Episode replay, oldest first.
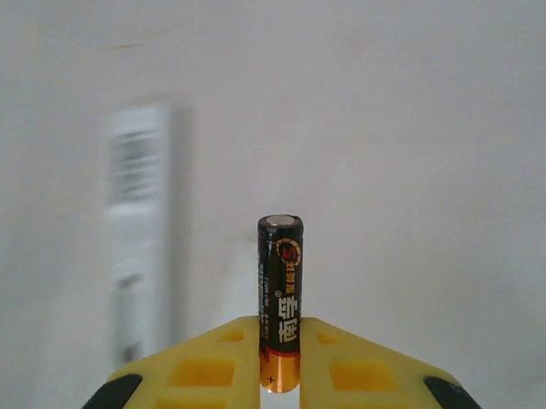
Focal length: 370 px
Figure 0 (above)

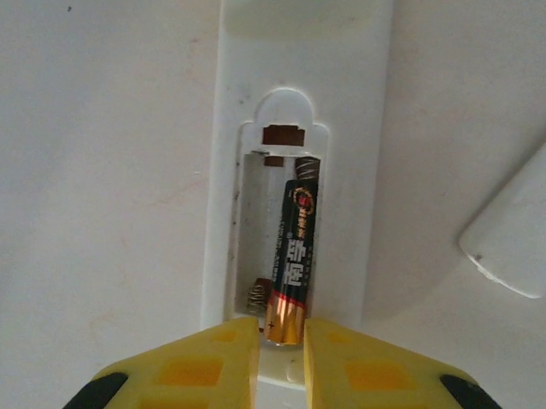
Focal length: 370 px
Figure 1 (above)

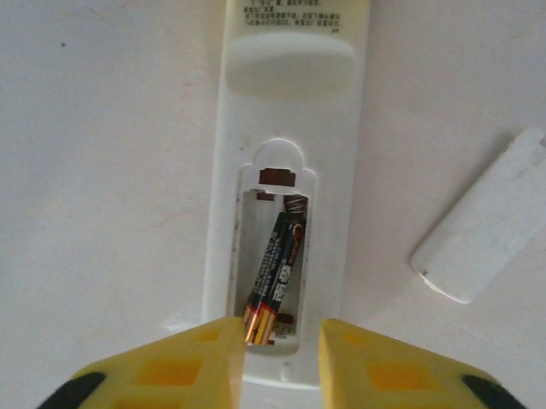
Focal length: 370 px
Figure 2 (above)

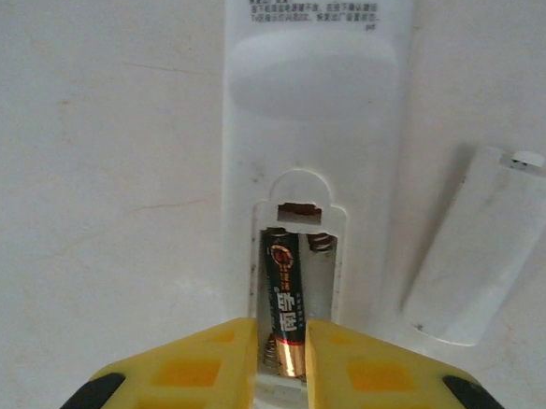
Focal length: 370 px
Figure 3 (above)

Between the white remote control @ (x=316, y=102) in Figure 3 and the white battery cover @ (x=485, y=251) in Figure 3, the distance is 64mm.
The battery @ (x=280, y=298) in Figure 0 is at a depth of 82mm.
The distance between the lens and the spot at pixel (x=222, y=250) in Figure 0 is 217mm.
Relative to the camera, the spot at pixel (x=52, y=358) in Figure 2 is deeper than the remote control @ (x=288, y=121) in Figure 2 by 43mm.
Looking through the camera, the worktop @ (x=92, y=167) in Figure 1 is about 144mm away.
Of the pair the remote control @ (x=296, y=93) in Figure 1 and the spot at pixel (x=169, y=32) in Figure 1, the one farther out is the spot at pixel (x=169, y=32) in Figure 1.
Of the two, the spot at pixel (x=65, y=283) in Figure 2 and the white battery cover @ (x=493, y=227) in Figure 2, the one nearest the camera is the white battery cover @ (x=493, y=227) in Figure 2.
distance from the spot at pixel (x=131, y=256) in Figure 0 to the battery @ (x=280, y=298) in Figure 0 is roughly 194mm
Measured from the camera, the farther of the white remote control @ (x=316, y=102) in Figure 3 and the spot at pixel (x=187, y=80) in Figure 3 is the spot at pixel (x=187, y=80) in Figure 3.
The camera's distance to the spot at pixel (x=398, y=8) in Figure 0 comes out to 173mm.
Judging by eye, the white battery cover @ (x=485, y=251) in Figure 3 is 104mm from the camera.
